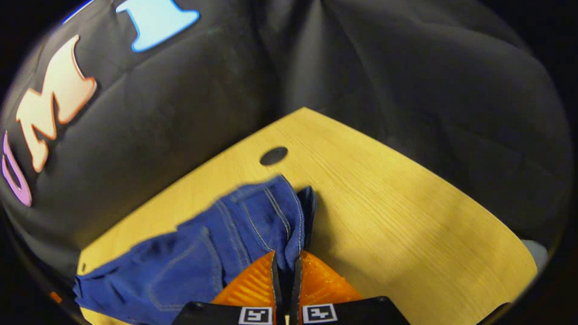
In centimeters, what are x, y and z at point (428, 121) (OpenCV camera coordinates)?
(34.1, -11.8, 37.5)

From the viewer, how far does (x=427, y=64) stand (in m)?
0.276

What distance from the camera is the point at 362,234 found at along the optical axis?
0.539 feet

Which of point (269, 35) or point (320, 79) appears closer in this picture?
point (269, 35)

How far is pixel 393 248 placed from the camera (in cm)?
14.0

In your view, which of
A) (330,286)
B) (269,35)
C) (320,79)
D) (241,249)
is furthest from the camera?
(320,79)

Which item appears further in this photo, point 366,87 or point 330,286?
point 366,87

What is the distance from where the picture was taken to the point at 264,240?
17.1 cm

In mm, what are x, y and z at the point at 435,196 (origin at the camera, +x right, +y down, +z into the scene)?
(156, 39, 159)

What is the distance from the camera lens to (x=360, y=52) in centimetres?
40.6

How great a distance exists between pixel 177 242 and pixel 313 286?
0.221 metres

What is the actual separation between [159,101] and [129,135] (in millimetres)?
112

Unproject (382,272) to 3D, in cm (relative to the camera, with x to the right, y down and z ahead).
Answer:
(8.2, 10.6, 12.6)

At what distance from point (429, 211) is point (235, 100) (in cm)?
41.8

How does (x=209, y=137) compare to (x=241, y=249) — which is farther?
(x=209, y=137)

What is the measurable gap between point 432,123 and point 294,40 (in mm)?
407

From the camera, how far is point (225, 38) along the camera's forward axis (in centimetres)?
32.1

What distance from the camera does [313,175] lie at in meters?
0.257

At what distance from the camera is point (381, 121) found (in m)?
0.514

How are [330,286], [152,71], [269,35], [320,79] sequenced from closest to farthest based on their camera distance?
[330,286], [152,71], [269,35], [320,79]

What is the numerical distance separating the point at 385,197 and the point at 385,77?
390mm

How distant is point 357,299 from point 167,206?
0.393 meters

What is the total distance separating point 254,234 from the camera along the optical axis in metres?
0.184
